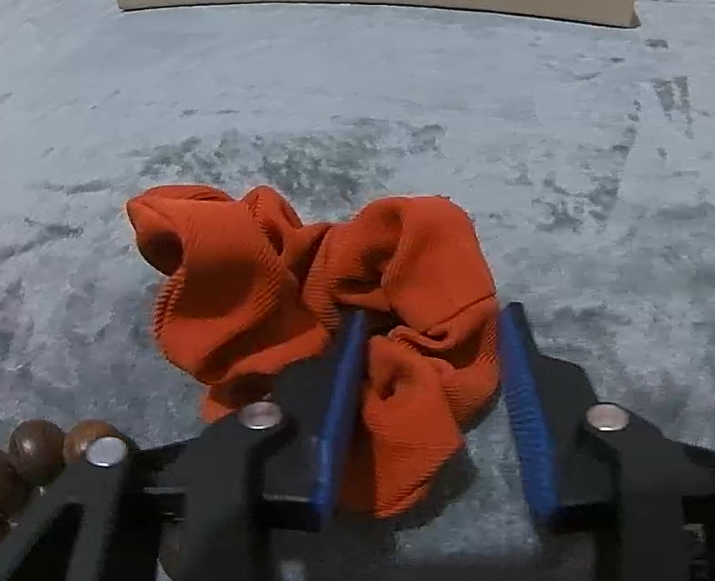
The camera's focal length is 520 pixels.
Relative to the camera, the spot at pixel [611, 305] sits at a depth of 14 centimeters.
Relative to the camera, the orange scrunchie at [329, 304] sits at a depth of 12 centimeters.
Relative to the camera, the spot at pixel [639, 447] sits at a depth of 7 centimeters.
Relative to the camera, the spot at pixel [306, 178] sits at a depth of 18 centimeters.
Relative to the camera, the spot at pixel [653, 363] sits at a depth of 13 centimeters.
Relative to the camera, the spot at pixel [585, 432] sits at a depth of 7 centimeters.
